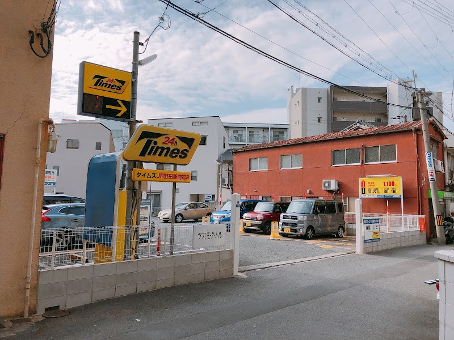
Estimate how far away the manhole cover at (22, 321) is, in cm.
499.6
